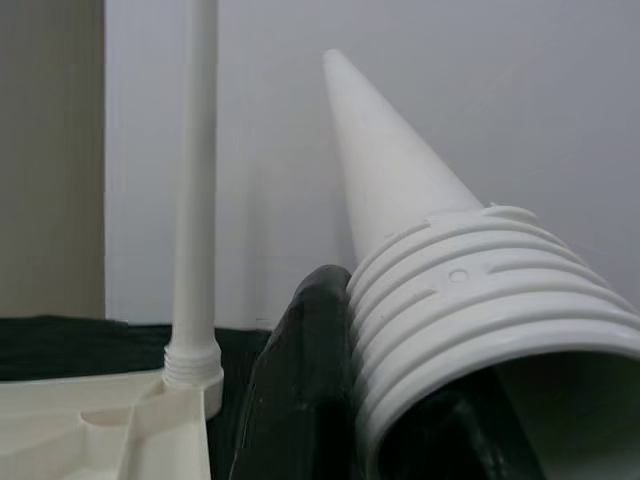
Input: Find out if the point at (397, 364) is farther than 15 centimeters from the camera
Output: No
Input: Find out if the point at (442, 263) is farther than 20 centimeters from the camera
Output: No
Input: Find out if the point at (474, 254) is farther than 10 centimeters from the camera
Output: No
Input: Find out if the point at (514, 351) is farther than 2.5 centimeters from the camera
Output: Yes
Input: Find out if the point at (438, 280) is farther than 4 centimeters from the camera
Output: Yes
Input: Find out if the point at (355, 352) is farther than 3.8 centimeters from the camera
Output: Yes
